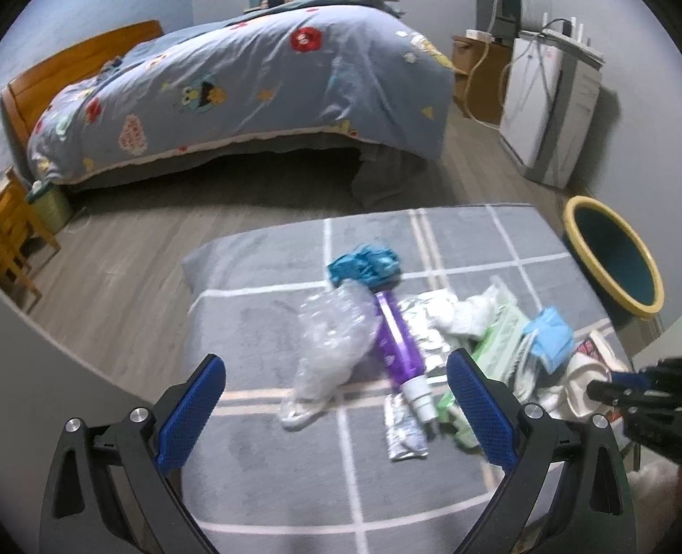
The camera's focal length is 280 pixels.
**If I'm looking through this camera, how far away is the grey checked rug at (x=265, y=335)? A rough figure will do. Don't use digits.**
twenty-six centimetres

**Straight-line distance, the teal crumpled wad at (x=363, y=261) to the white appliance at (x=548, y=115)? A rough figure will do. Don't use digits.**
ninety-six centimetres

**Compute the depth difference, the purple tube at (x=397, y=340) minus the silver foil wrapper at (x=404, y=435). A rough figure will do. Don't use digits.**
four centimetres

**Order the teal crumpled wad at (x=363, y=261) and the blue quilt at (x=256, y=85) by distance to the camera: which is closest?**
the teal crumpled wad

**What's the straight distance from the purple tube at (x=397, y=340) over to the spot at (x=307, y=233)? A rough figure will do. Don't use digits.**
nineteen centimetres

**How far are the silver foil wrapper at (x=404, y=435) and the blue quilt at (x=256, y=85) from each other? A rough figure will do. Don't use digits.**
seventy-five centimetres

